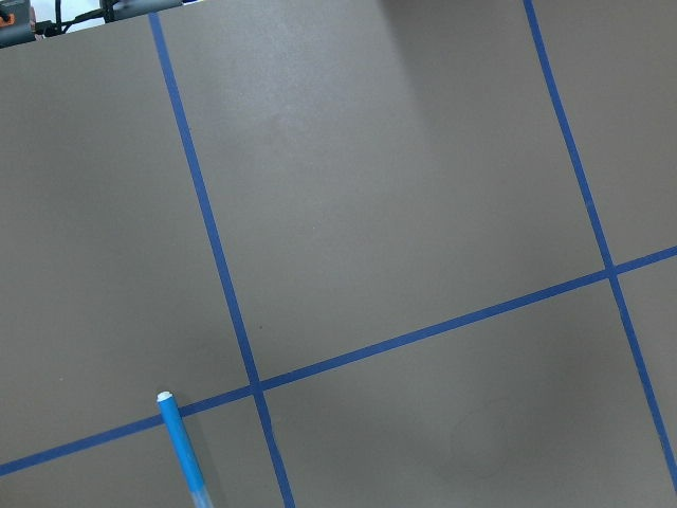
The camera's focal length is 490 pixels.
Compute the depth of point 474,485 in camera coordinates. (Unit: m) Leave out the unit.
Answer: 0.505
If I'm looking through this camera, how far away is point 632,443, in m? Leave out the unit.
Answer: 0.525
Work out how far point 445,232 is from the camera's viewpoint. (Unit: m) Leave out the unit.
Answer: 0.520
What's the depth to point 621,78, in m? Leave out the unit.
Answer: 0.551
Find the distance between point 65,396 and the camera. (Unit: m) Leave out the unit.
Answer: 0.472
